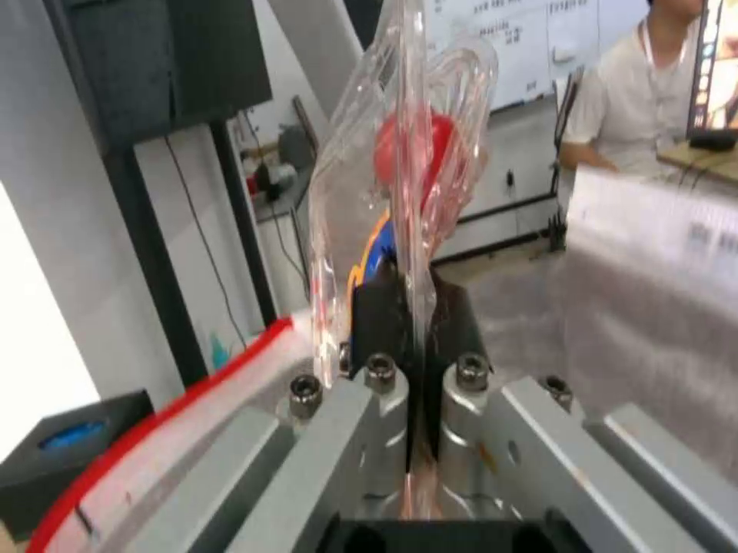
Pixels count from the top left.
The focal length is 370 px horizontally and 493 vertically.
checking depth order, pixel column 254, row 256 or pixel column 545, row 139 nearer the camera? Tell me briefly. Going with pixel column 254, row 256.
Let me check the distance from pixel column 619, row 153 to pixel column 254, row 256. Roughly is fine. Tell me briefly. About 1.8 metres.
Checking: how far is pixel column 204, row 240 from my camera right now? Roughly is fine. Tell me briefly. 1.1 metres.
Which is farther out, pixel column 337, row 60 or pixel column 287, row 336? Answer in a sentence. My answer is pixel column 337, row 60.
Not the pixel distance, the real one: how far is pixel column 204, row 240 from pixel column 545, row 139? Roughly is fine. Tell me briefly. Roughly 3.1 metres in a straight line.
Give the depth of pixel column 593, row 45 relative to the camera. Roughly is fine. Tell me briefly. About 2.9 metres from the camera.
